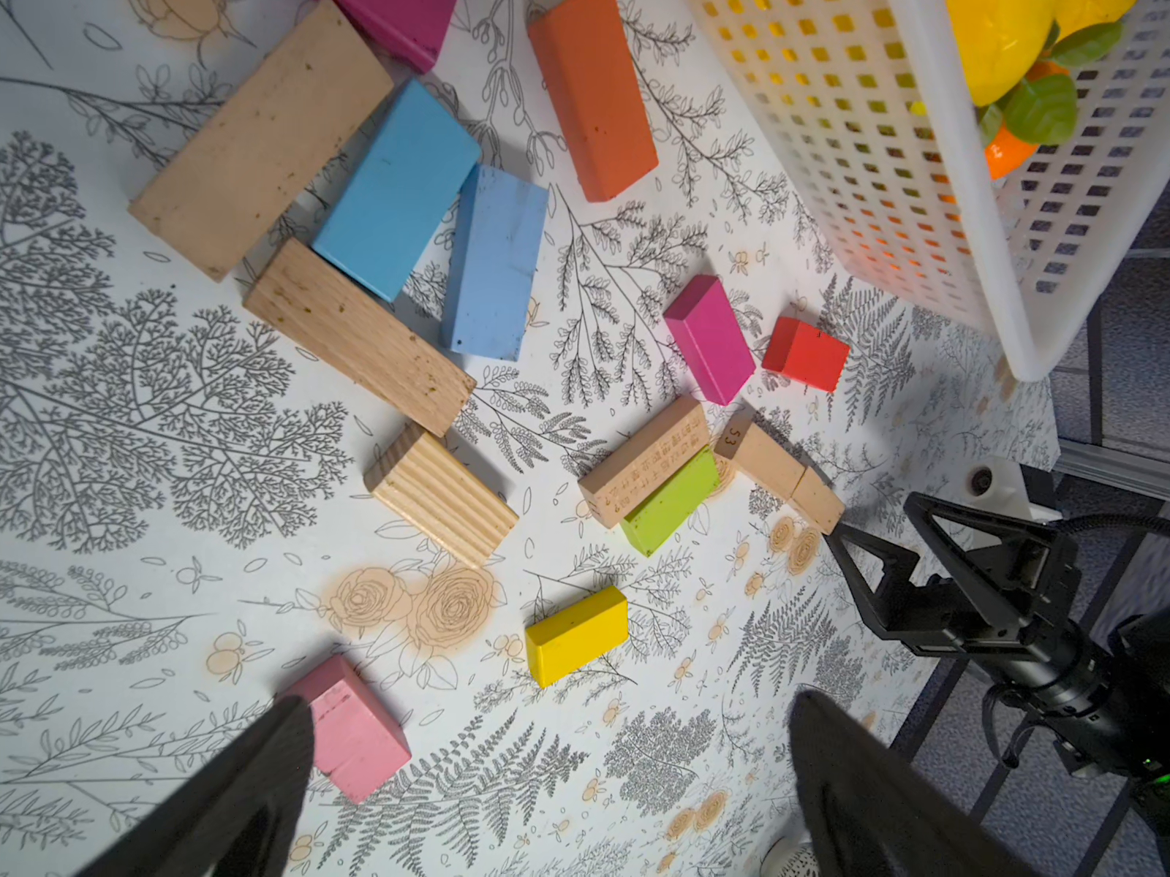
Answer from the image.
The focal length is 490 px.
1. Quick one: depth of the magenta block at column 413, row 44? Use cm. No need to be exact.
roughly 14 centimetres
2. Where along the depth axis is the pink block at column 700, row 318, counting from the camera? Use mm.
roughly 235 millimetres
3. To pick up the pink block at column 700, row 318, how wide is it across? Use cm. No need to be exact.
roughly 3 centimetres
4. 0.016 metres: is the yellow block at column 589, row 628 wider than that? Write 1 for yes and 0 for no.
1
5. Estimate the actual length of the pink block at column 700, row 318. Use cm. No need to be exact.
roughly 6 centimetres
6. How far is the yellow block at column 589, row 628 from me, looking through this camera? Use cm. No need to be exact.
roughly 26 centimetres
